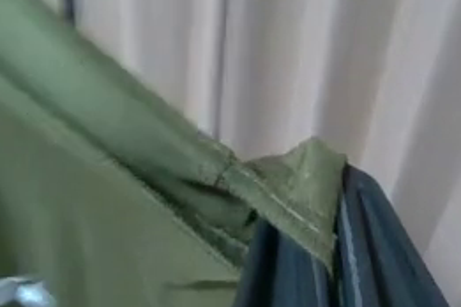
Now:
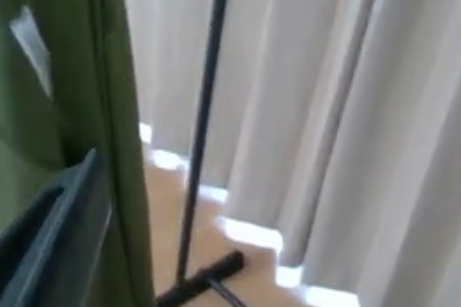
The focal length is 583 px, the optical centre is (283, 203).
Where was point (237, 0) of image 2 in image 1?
out of view
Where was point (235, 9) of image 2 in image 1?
out of view
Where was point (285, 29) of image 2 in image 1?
out of view
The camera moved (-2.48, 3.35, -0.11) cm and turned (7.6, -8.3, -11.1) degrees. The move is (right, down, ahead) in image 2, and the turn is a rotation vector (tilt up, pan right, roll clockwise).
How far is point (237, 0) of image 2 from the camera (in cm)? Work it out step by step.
Same point in image 1: out of view, so can't triangulate
Depth by eye ≈ 109.3 cm
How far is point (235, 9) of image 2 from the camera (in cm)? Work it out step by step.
Same point in image 1: out of view, so can't triangulate
Depth by eye ≈ 110.7 cm
